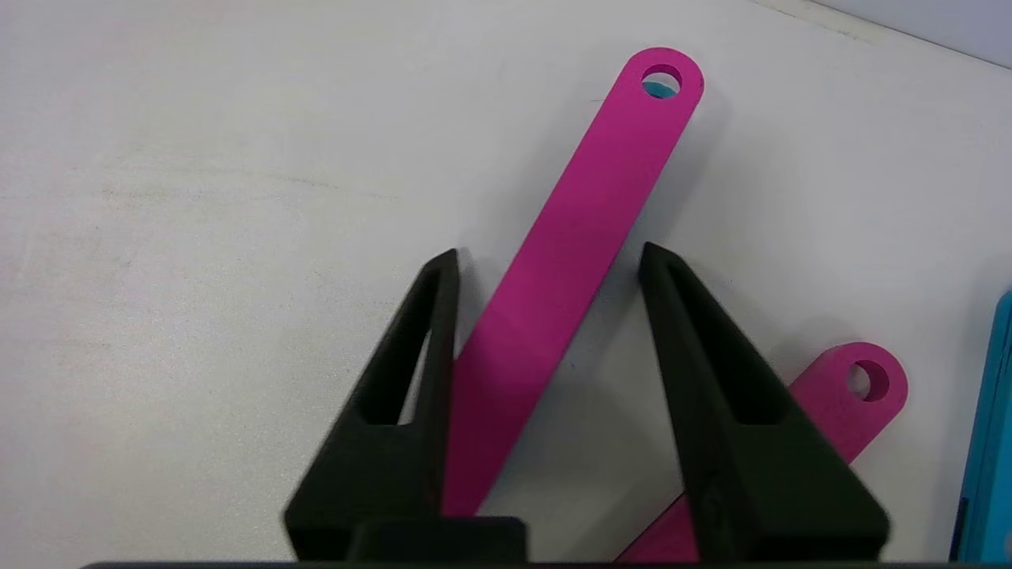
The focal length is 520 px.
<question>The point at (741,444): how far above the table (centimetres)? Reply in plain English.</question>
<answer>Its height is 3.7 cm.</answer>
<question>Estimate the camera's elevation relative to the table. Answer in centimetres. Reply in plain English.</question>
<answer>It's 12.5 cm up.</answer>
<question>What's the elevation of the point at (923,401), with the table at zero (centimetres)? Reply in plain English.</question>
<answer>Its height is 0.0 cm.</answer>
